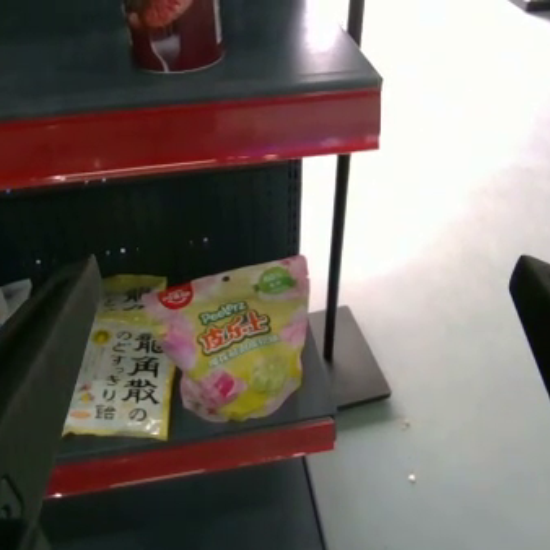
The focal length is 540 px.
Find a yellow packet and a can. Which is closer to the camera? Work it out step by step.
Yellow packet: pixel (233, 316), depth ~ 58.4 cm
Can: pixel (174, 25), depth ~ 34.8 cm
Comparison: 34.8 < 58.4
Closer to the camera: can
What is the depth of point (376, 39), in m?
2.806
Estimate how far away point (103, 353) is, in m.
0.707
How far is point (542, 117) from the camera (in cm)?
229.1
